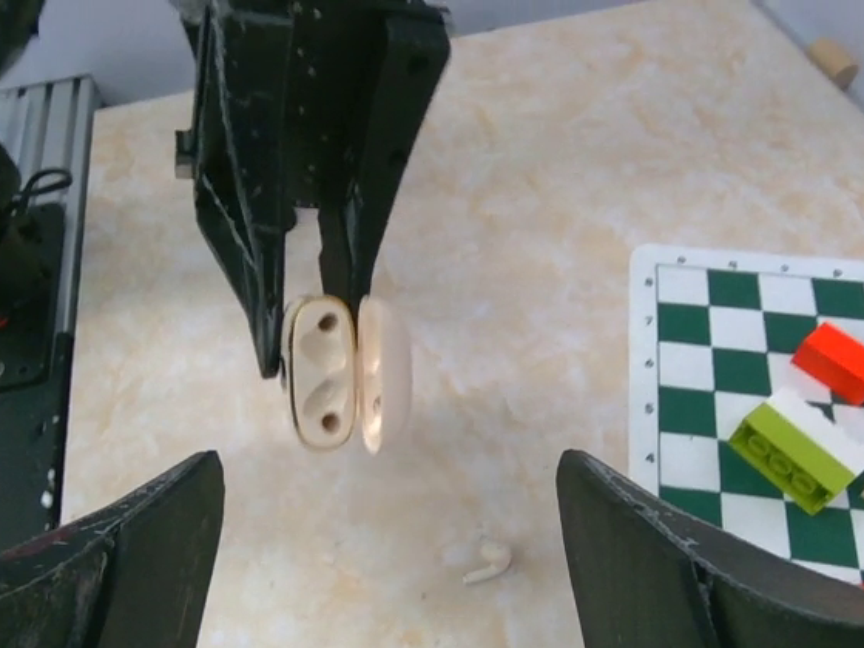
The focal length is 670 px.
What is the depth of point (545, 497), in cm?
41.8
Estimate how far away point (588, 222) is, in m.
0.544
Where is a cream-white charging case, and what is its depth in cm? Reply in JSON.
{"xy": [347, 366], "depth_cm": 22.9}
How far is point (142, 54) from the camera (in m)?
0.717
